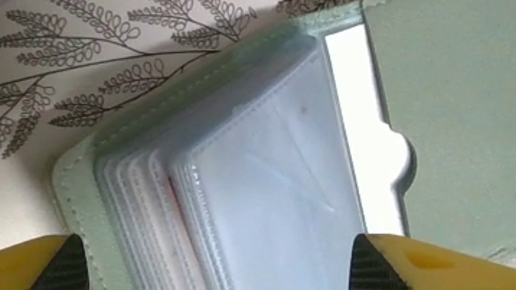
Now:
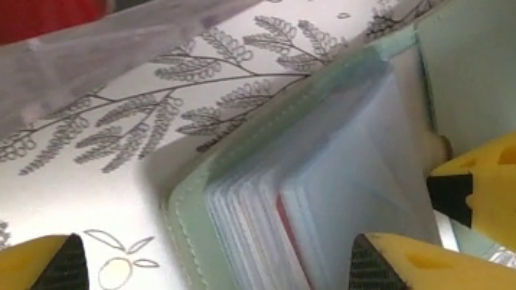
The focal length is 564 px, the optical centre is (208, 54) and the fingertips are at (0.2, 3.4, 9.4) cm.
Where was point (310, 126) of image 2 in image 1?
[210, 103]
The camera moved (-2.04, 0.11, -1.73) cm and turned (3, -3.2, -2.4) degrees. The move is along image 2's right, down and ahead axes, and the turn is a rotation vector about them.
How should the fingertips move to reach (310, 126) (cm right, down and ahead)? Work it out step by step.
In image 1: (210, 103)
Lens distortion: small
Corrected for the turn = (210, 103) rotated by (-3, 3.2, 2.4) degrees = (239, 134)
Parallax in x = 239 − 310 = -71 px
Pixels from centre = 239 − 208 = 31 px
Depth = (focal length × move right − pixels from centre × move ahead) ÷ parallax = (564 × (-2.04) − 31 × (-1.73)) ÷ (-71) = (-1150.56 − (-53.63)) ÷ (-71) = -1096.93 ÷ (-71) = 15.4 cm
Right of the camera = (x − centre x) × depth ÷ focal length = (310 − 208) × 15.4 ÷ 564 = 2.8 cm
Down from the camera = (y − centre y) × depth ÷ focal length = (126 − 54) × 15.4 ÷ 564 = 2.0 cm
From the fingertips = (right, down, depth) − fingertips = (2.8, 2.0, 15.4) − (0.2, 3.4, 9.4) = (2.6, -1.4, 6.0) cm
If I closed now, would that point be between the fingertips? no
